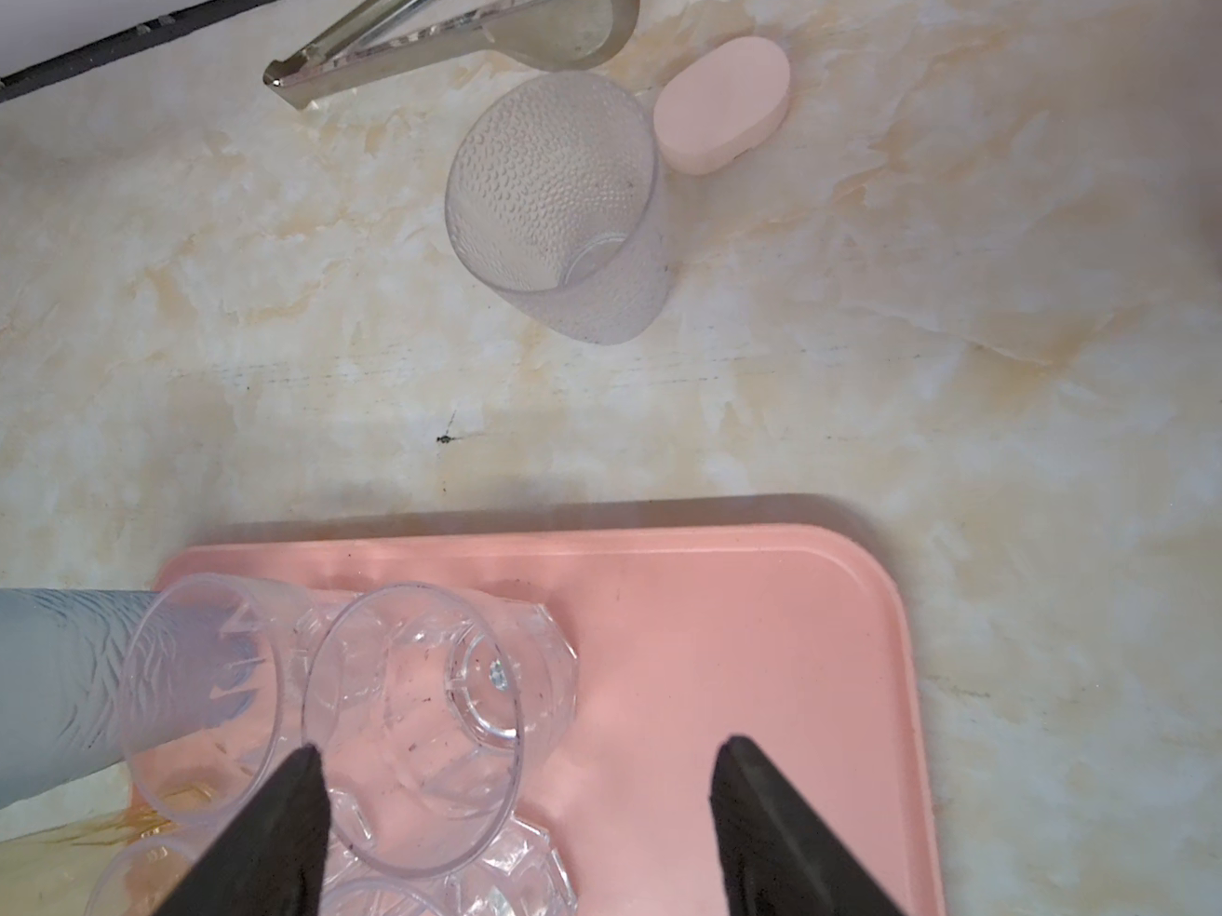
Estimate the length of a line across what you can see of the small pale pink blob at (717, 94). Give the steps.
Physical span ≈ 4.4 cm
Edges: (696, 60), (750, 148)
Span in pixels = sqrt((750 - 696)^2 + (148 - 60)^2) = 103 px
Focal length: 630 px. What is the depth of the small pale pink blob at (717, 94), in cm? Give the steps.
Depth = focal length * physical span / span in pixels = 630 * 4.4 / 103 = 26.9 cm
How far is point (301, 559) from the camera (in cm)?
33.5
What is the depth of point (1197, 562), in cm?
20.6
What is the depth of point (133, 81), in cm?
47.9
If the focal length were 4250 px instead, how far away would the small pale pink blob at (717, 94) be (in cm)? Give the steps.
Depth = focal length * physical span / span in pixels = 4250 * 4.4 / 103 = 181.6 cm
